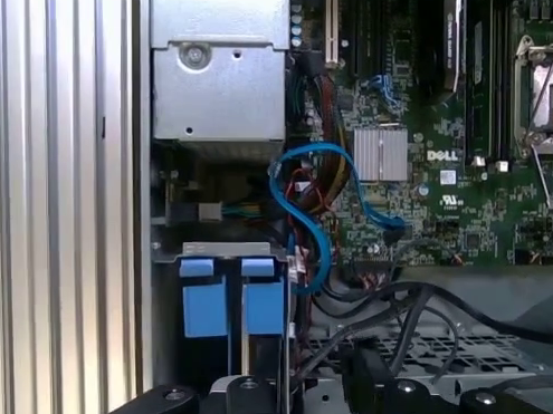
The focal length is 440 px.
Prompt: What's the range from the camera to the circuit board at [460, 204]? A rough figure will do.
Response: approximately 37 centimeters

Prompt: What's the range from the camera to pixel [503, 218]? A rough figure will do.
Response: approximately 37 centimeters

Prompt: What's the range from the camera to pixel [487, 396]? A rough figure will do.
Response: approximately 11 centimeters

Prompt: What's the range from the camera to pixel [497, 66]? A rough figure will do.
Response: approximately 36 centimeters

Prompt: What's the range from the camera to pixel [524, 162]? A rough figure will do.
Response: approximately 37 centimeters

Prompt: What's the range from the camera to pixel [202, 143]? A rough figure will do.
Response: approximately 22 centimeters

Prompt: Of pixel [445, 45] and pixel [384, 23], which is a longer way from the camera?
Response: pixel [384, 23]

Prompt: How far do you reckon the circuit board at [460, 204] is from pixel [202, 143]? A rough figure will do.
Response: approximately 24 centimeters

